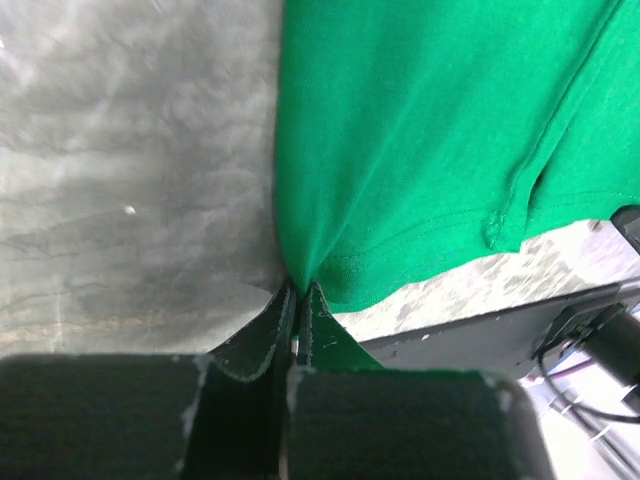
closest to cam between the spot at pixel (220, 185) and the spot at pixel (448, 340)?
the spot at pixel (220, 185)
Which has the larger distance to the camera, the spot at pixel (80, 252) or the spot at pixel (466, 146)?
the spot at pixel (466, 146)
Is the spot at pixel (85, 344) farther from the camera than the spot at pixel (132, 404), or is it the other way around?
the spot at pixel (85, 344)
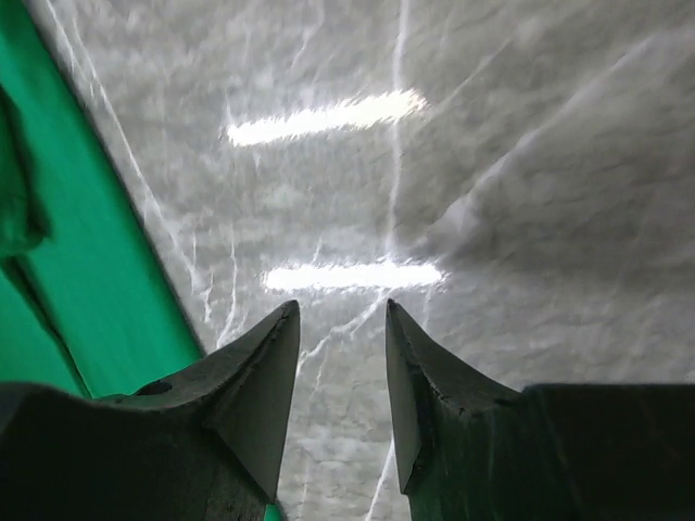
closest to cam between the spot at pixel (222, 150) and the spot at pixel (636, 87)?
the spot at pixel (636, 87)
Which has the larger distance to the camera, the spot at pixel (619, 236) or the spot at pixel (328, 250)?
the spot at pixel (328, 250)
Is the spot at pixel (113, 305) farther from the camera than the spot at pixel (344, 176), or is it the other way around?
the spot at pixel (113, 305)
